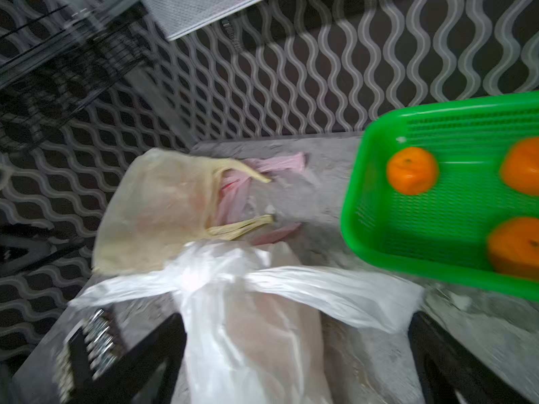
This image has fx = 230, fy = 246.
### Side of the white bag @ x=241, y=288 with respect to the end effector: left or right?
left

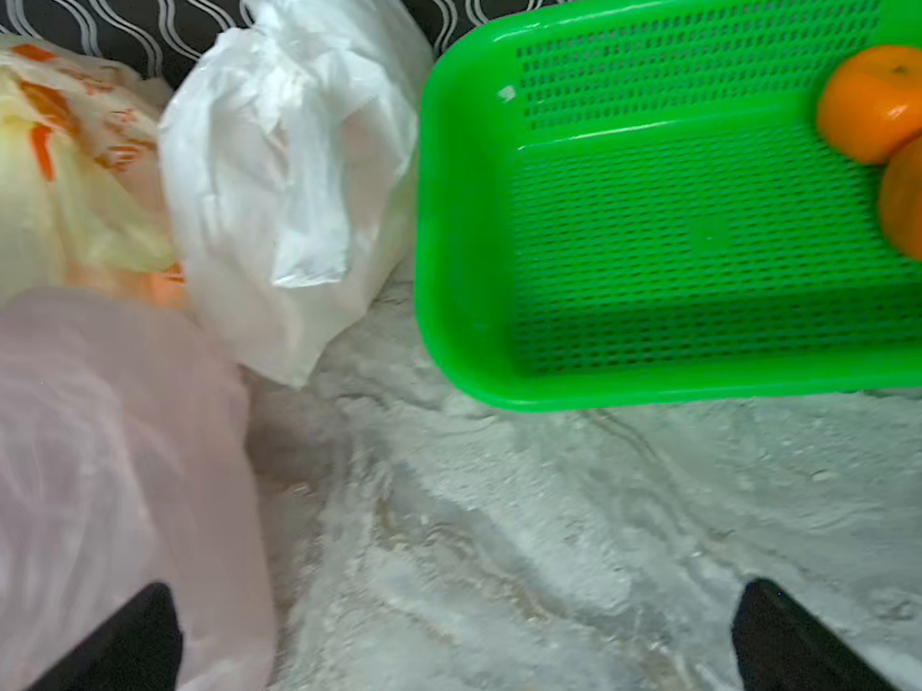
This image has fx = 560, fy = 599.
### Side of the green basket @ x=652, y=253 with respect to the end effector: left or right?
right

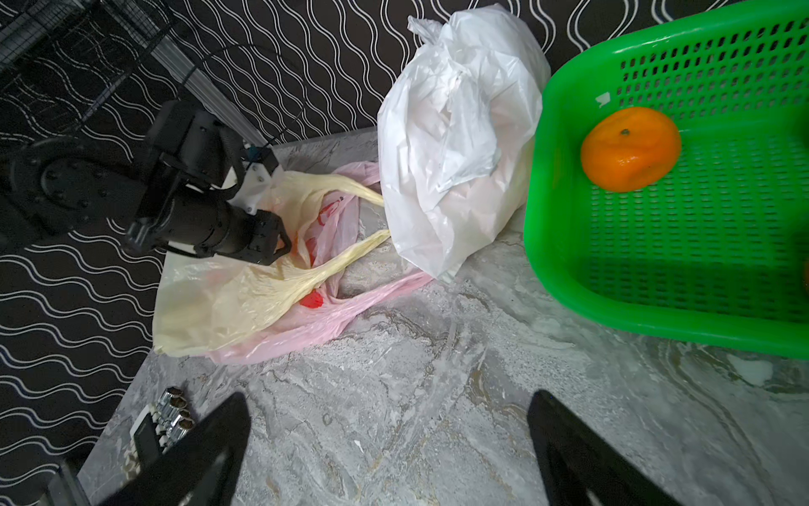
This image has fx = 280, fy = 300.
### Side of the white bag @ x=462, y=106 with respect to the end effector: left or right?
right

